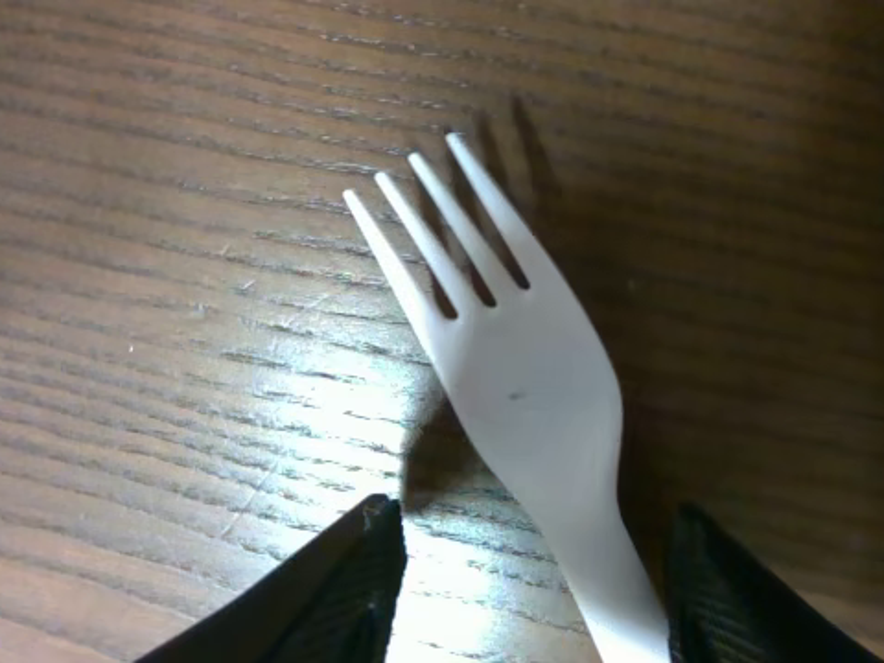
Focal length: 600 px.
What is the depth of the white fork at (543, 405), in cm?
9.9
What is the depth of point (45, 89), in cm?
9.2
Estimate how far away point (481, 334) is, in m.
0.10
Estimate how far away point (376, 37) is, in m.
0.09
